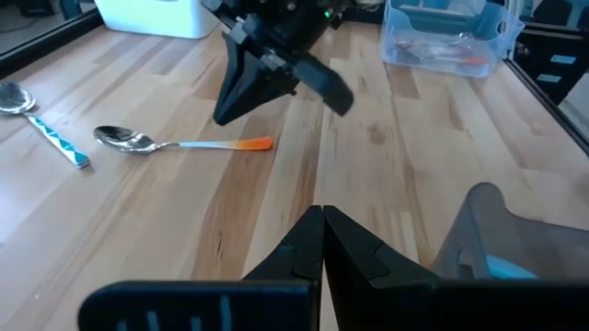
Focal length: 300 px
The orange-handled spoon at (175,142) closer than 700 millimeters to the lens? Yes
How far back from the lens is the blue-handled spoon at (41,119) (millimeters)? About 319 millimeters
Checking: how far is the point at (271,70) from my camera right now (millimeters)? About 251 millimeters
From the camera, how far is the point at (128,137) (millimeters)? About 293 millimeters
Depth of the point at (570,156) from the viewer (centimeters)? About 34.2 centimeters
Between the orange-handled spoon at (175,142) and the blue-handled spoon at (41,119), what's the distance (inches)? About 6.1 inches
